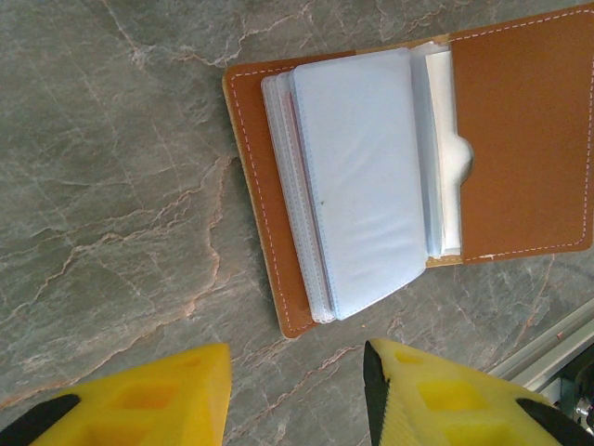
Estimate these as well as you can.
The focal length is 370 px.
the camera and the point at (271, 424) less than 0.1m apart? No
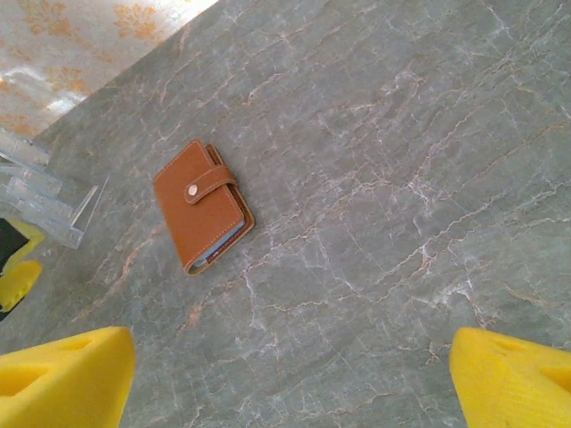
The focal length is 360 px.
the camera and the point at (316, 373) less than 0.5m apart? Yes
